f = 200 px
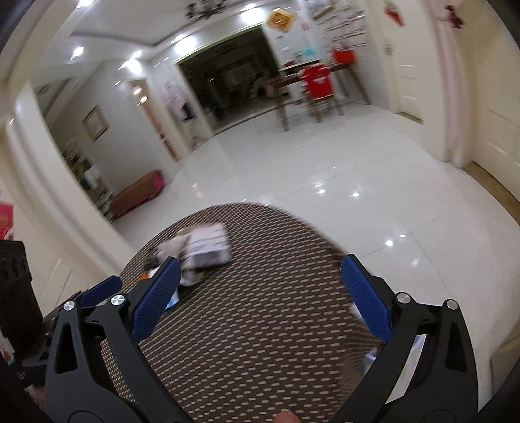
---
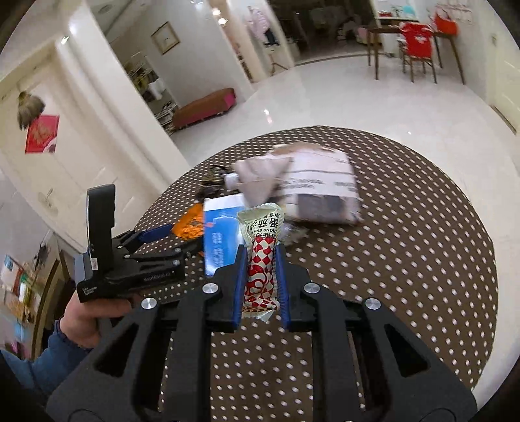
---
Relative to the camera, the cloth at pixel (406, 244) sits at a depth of 0.5 feet.
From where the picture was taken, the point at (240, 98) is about 10.3 feet away.
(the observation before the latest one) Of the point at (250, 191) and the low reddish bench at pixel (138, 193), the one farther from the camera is the low reddish bench at pixel (138, 193).
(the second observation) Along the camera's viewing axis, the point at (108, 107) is 4.1 feet out.
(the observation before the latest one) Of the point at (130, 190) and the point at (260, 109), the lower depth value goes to the point at (130, 190).
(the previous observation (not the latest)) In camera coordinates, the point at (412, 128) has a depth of 5.6 feet.
